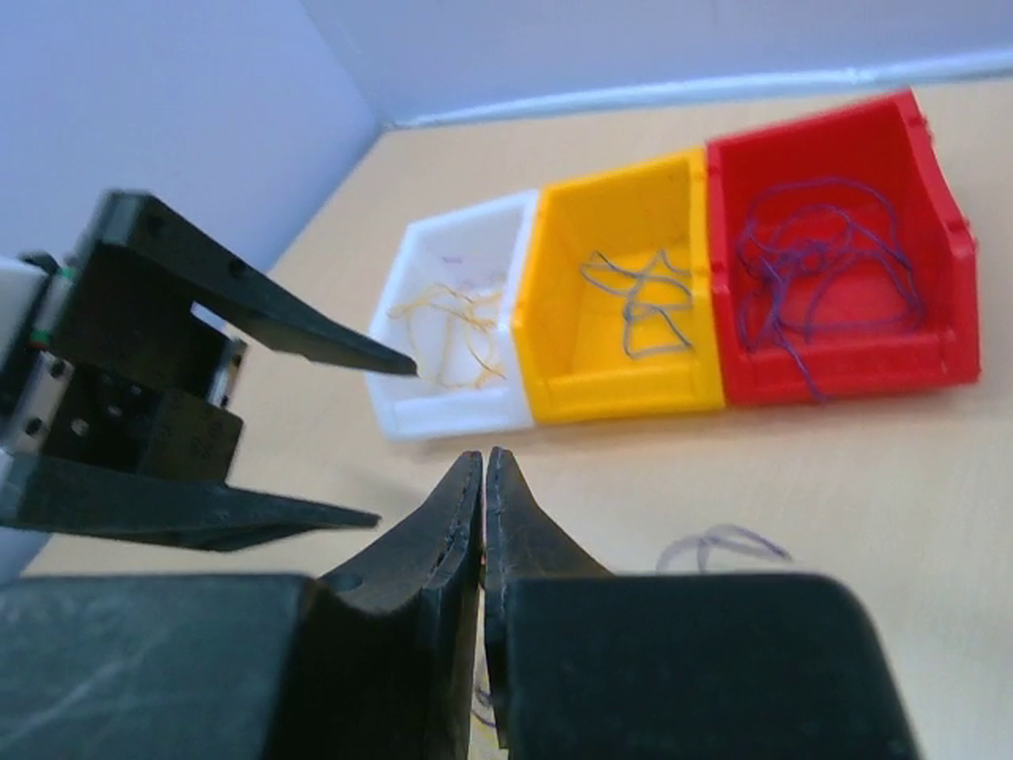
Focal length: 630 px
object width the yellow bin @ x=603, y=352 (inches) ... 4.6
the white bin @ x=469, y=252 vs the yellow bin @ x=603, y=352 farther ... white bin
